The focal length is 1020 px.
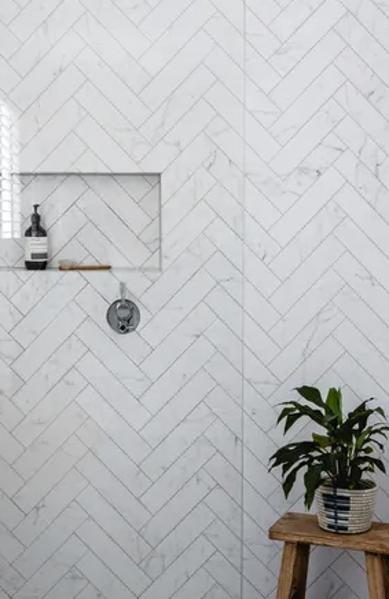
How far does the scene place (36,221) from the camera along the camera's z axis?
7.48 ft

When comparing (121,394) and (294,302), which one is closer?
(121,394)

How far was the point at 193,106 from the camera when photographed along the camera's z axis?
240 centimetres

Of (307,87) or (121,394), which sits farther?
(307,87)

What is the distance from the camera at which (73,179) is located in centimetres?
226

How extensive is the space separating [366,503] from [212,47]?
1.41 m

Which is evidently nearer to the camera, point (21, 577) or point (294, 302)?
point (21, 577)

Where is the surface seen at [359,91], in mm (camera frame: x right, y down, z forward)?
(536, -676, 3318)

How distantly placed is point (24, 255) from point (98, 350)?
0.91ft

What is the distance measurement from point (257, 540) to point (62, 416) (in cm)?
115

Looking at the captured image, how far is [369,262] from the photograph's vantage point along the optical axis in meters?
3.35

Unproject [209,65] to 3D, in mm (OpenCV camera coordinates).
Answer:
(36, -561, 2432)

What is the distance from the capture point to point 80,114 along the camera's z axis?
7.47 ft

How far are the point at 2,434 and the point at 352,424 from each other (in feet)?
3.85

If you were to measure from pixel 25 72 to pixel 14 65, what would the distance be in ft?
0.11

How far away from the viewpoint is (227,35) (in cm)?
244

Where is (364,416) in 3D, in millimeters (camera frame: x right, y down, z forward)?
(505, 346, 3048)

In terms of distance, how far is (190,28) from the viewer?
235 centimetres

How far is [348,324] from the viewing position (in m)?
3.36

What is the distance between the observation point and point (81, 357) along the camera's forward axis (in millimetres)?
2346

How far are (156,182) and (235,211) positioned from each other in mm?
248
